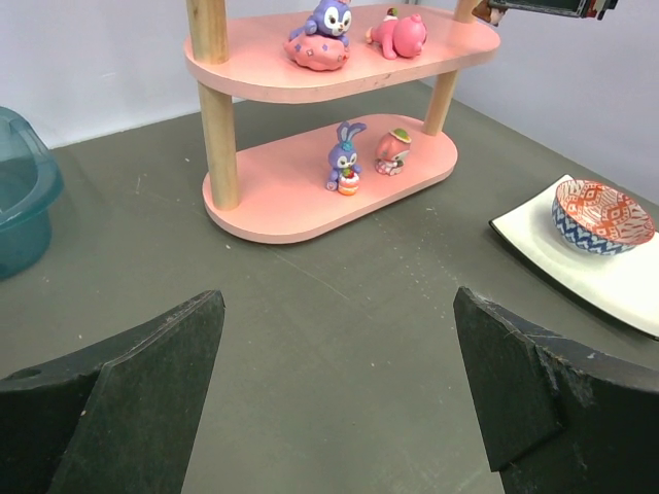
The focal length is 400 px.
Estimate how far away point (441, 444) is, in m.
0.332
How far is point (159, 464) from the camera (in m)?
0.098
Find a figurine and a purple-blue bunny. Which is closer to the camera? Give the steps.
Figurine: pixel (402, 36), depth ≈ 38.9 cm
Purple-blue bunny: pixel (342, 156), depth ≈ 48.1 cm
Compare the depths: 38.9 < 48.1
Closer to the camera: figurine
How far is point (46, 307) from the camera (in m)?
0.380
